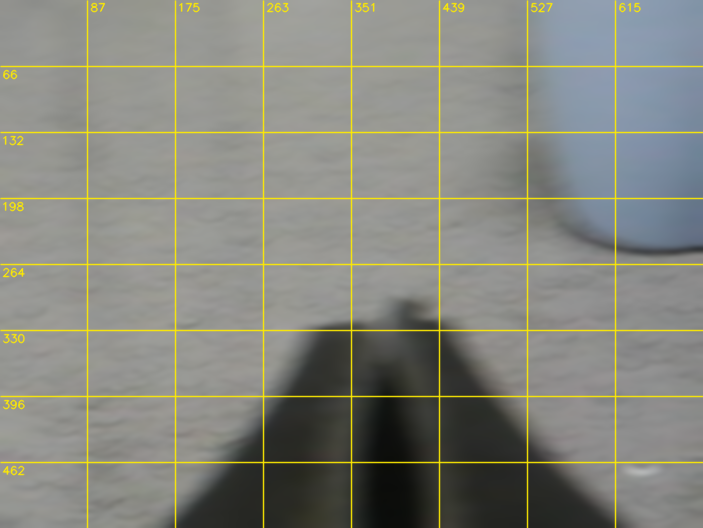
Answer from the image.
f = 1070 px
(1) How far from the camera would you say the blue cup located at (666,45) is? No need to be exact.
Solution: roughly 276 millimetres
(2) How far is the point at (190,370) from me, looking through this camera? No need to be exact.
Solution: roughly 285 millimetres
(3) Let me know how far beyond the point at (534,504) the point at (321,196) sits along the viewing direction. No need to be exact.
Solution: roughly 290 millimetres
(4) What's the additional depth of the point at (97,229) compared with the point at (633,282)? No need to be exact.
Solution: roughly 60 millimetres
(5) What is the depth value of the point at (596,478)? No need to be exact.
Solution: roughly 241 millimetres
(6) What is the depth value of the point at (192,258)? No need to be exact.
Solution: roughly 340 millimetres
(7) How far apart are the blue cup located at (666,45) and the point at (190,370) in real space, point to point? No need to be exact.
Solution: roughly 150 millimetres
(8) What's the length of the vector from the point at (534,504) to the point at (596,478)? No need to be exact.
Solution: roughly 167 millimetres
